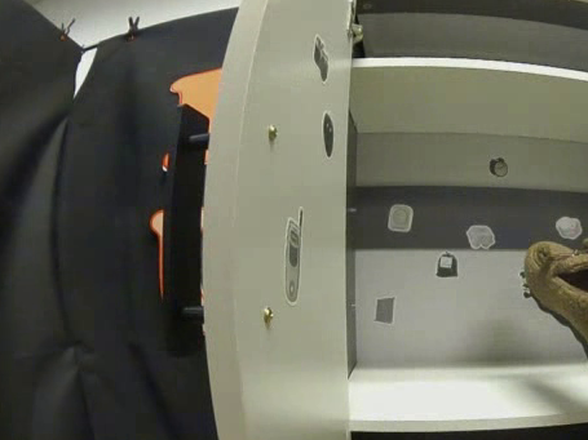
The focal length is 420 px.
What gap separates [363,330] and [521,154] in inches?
17.69

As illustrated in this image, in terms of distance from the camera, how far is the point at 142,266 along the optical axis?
37.75 inches

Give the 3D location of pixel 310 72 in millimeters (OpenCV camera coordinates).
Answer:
(5, -115, 269)

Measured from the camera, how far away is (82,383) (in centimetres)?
82.7

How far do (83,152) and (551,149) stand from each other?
107.1 cm

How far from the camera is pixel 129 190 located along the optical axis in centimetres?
100.4

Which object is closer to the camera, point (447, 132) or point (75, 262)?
point (447, 132)

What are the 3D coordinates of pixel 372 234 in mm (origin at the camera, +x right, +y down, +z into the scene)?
(132, 26, 687)

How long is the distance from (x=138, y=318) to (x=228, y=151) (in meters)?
0.912

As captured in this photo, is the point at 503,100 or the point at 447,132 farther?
the point at 447,132

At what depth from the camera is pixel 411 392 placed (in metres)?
0.446

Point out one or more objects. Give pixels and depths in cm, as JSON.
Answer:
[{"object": "shoe cabinet", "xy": [482, 222], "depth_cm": 63.8}]

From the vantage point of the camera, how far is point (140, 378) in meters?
0.923

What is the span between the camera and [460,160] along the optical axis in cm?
66.2

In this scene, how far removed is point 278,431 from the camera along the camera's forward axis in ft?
0.553

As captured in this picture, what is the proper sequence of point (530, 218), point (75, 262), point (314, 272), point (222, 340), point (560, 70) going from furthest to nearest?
point (75, 262) > point (530, 218) > point (560, 70) > point (314, 272) > point (222, 340)

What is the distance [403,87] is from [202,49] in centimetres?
78.0

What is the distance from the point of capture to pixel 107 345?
2.946 feet
